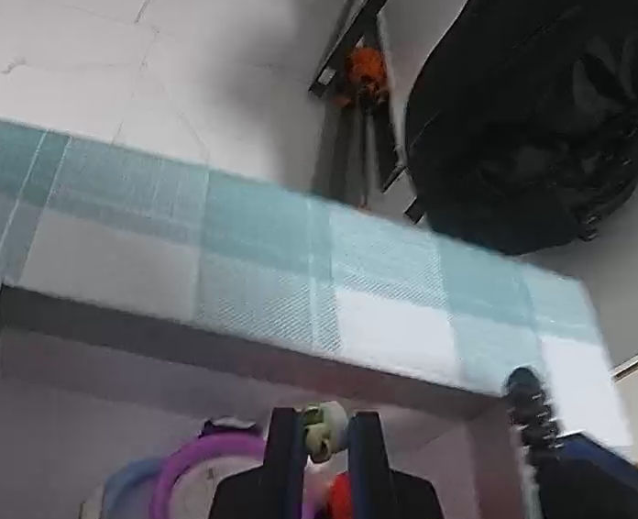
Estimate the real-world distance between the black bag seen at <588, 71> and the spot at pixel <435, 290>.
25.2 centimetres
Not the pixel distance, the real one: how far is the spot at pixel <530, 8> from the spot at pixel <600, 123>?
13.8 centimetres
How far away from the viewer does the grey open box seen at <231, 351> sit?
16.8 centimetres
